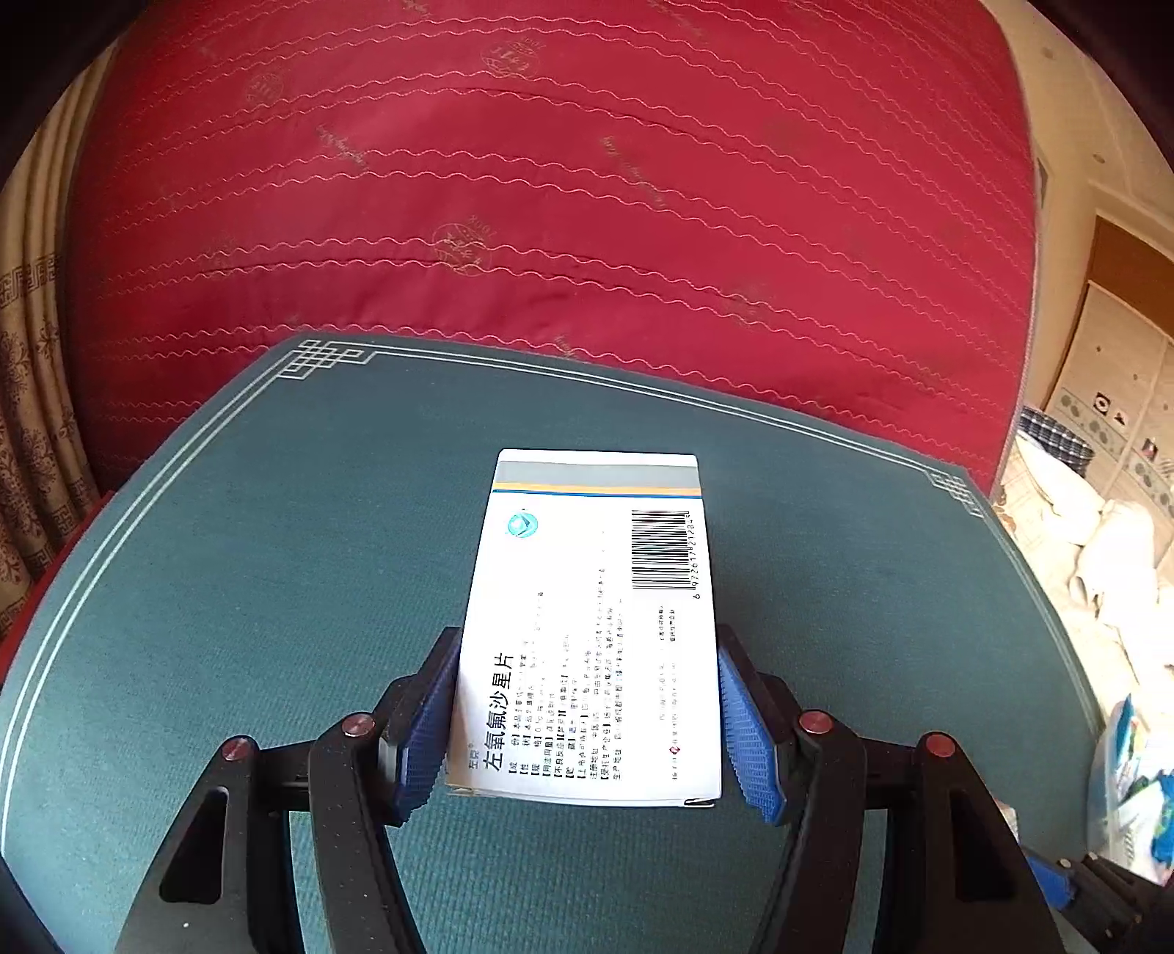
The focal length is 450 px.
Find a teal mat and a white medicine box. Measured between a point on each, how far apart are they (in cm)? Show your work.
Teal mat: at (257, 587), depth ≈ 16.1 cm
White medicine box: at (594, 623), depth ≈ 11.7 cm
Gap in the image plane ≈ 14.9 cm
Depth gap = 16.1 - 11.7 = 4.4 cm
Total distance = √(gap in the image plane² + depth gap²) = √(14.9² + 4.4²) = 15.5 cm
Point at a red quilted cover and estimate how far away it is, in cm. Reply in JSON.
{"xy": [550, 183], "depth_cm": 37.3}
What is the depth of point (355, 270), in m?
0.389
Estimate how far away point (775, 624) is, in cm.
20.8
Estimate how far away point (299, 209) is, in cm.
33.0
